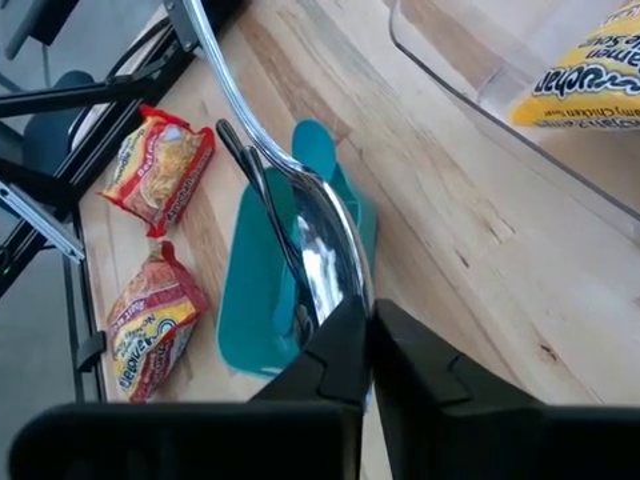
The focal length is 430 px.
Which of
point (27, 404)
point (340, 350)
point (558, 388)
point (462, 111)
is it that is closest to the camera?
point (340, 350)

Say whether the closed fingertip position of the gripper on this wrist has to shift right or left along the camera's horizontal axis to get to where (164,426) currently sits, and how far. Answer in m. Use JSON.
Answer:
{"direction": "left", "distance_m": 0.025}

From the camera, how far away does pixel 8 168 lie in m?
0.593

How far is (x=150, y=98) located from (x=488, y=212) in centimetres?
49.7

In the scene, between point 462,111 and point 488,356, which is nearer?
point 488,356

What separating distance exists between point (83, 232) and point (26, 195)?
0.287 ft

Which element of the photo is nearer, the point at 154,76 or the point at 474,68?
the point at 474,68

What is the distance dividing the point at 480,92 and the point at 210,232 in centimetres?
29.5

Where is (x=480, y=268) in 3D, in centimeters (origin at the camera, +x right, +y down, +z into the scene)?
(10.6, 1.9, 28.3)

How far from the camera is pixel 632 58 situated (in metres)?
0.191

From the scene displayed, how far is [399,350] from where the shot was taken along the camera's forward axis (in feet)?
0.247

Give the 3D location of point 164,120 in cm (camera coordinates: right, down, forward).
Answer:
(-17.7, -13.6, 49.6)

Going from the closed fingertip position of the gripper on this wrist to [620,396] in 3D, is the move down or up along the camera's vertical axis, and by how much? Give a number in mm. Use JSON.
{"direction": "down", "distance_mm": 64}

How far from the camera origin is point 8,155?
163.6 cm

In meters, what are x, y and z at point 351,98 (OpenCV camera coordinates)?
(0.028, -0.129, 0.392)

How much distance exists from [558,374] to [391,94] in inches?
9.72

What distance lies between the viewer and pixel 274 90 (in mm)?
462

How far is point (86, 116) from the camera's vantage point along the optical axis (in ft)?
2.350

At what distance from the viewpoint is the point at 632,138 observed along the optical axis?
248 millimetres

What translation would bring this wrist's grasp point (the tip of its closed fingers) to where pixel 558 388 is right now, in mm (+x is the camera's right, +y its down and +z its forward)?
(121, 65, 130)

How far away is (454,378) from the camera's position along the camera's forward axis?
0.064m

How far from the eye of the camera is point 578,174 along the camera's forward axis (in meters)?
0.262

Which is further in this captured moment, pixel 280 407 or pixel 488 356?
pixel 488 356

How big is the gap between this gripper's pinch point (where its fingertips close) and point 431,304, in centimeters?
20.0

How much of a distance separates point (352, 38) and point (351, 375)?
406 mm

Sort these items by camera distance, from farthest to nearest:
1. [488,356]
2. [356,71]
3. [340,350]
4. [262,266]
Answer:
[356,71] > [262,266] > [488,356] > [340,350]

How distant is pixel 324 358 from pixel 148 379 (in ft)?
1.271
